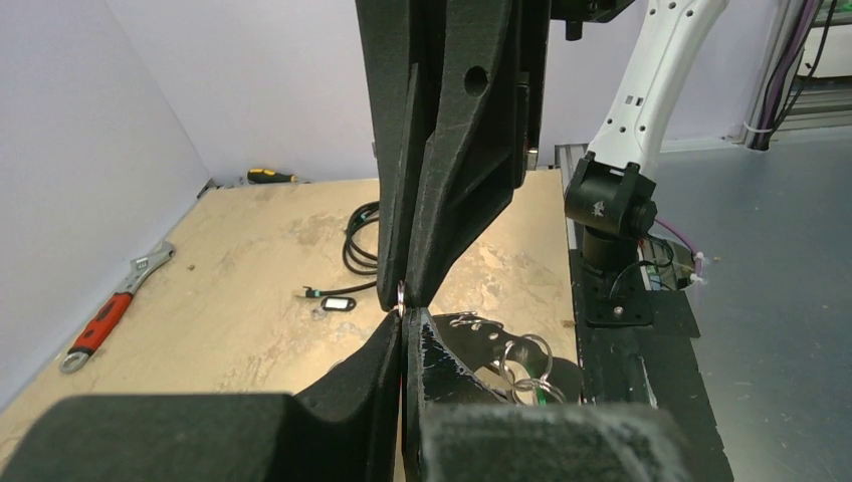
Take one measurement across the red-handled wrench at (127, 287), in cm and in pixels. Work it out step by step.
Physical size ≈ 24.7 cm
Opposite edges: (60, 371), (165, 242)
Size in pixels = sqrt((165 - 60)^2 + (371 - 242)^2) = 166 px
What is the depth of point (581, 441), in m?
0.03
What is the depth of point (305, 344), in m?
0.54
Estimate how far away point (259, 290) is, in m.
0.63
